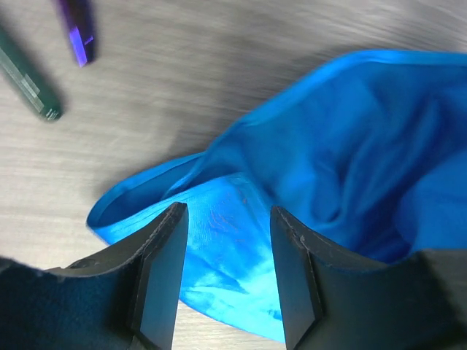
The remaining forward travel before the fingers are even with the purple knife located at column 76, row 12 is 82 millimetres.
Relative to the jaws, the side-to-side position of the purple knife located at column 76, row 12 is 79 millimetres to the left.
